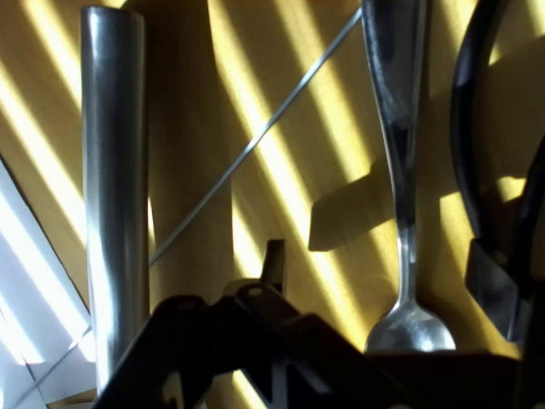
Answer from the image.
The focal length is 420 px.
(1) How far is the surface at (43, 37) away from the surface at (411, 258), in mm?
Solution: I'd say 166 mm.
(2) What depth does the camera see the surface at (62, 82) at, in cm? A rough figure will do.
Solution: The surface at (62, 82) sits about 17 cm away.
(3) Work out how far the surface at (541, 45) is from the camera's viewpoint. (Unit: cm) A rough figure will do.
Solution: 15 cm or so.
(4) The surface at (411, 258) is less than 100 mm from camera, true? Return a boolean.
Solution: False
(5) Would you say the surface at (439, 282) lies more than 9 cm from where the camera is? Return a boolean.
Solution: True
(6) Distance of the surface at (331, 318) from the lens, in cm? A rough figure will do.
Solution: 18 cm, roughly.
